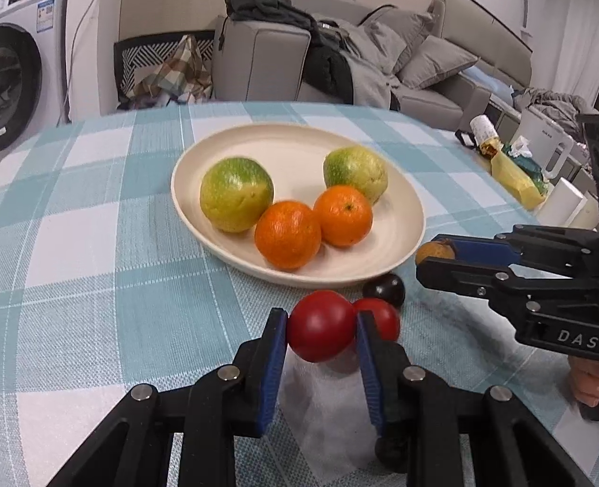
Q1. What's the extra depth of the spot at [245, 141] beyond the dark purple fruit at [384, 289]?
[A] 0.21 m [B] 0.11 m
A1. [B]

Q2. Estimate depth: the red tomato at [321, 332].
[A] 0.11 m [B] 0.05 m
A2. [A]

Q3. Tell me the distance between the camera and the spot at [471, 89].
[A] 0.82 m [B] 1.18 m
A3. [B]

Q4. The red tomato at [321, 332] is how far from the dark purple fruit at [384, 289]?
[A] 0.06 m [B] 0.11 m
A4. [A]

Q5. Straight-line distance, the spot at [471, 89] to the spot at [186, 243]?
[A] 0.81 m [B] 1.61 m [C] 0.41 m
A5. [B]

